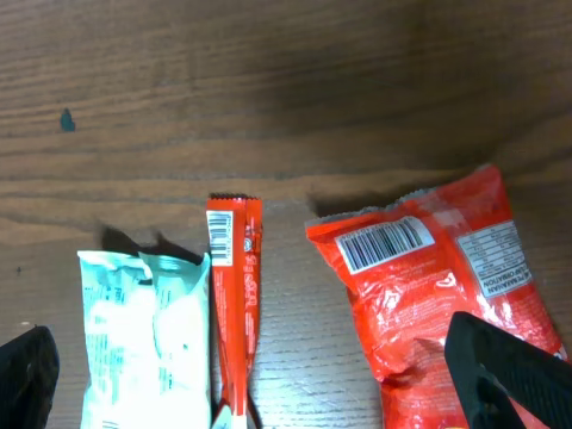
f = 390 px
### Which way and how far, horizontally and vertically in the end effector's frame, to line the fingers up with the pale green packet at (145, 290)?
5.5 centimetres left, then 5.9 centimetres down

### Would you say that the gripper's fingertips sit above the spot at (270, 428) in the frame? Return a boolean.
true

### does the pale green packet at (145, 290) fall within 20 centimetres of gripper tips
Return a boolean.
true

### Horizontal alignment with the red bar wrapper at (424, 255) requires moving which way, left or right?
right

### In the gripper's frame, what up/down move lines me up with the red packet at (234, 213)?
2.5 centimetres down

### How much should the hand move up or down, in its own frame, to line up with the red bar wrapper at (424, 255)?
2.6 centimetres down

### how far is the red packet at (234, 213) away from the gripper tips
14.0 centimetres

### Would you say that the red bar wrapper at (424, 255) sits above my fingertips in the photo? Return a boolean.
true

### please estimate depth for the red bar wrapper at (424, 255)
18.9 centimetres

